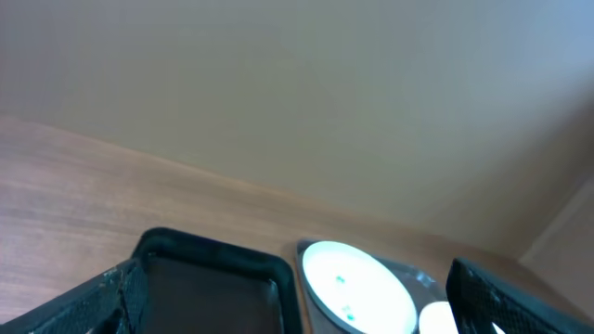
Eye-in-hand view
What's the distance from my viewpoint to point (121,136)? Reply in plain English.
The estimated depth of point (121,136) from the camera is 56.7 cm.

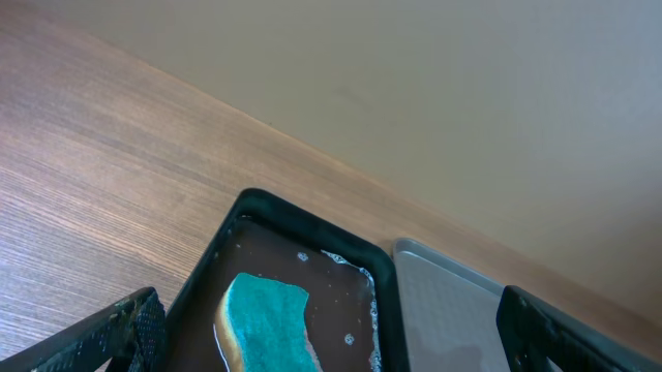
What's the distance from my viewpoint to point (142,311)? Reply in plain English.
The estimated depth of point (142,311) from the camera is 8.6 cm.

